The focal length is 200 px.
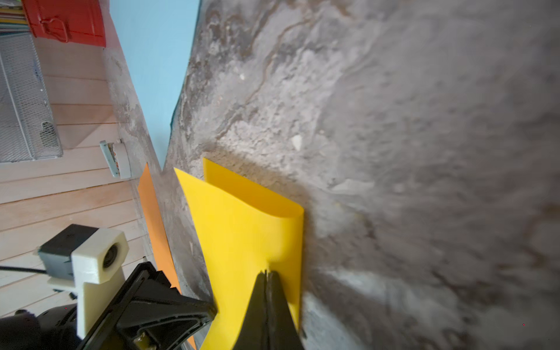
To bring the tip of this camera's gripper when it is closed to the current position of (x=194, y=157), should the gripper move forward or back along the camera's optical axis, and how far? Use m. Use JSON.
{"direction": "forward", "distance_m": 0.074}

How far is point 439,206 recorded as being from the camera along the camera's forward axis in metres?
0.051

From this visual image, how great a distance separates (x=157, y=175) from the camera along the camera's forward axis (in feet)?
0.967

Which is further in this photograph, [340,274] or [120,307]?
[120,307]

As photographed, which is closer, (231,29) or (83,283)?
(231,29)

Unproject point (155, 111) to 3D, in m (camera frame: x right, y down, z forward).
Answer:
(-0.137, -0.069, 0.236)

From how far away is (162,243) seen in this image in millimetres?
364

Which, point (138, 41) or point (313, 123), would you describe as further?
point (138, 41)

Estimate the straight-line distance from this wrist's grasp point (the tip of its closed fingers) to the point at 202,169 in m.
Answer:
0.103

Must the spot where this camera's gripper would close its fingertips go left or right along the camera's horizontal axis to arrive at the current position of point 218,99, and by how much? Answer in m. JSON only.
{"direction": "left", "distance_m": 0.032}

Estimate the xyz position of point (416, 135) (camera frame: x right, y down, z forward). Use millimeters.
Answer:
(39, -9, 52)

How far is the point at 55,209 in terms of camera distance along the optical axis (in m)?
0.573

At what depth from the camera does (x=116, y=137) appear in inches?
25.82

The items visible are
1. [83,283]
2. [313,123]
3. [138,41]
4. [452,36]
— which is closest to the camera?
[452,36]

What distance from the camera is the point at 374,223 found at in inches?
2.52

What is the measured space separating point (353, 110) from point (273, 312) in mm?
70

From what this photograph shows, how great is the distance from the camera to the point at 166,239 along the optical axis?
13.11 inches

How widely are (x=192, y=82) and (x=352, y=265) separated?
0.149 meters

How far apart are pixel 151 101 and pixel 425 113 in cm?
27.1

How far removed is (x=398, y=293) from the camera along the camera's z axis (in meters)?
0.062

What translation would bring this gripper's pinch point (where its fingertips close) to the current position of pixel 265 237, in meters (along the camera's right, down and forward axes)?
(-0.002, -0.021, 0.001)

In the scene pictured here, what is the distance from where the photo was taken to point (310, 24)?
0.223 ft

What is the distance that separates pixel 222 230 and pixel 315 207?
0.077 m

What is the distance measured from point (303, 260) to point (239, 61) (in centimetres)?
9.7

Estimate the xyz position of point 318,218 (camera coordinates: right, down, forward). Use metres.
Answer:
(0.020, 0.018, 0.081)

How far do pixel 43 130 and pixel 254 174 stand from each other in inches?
26.10

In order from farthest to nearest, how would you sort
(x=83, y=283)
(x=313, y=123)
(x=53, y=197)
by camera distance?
1. (x=53, y=197)
2. (x=83, y=283)
3. (x=313, y=123)
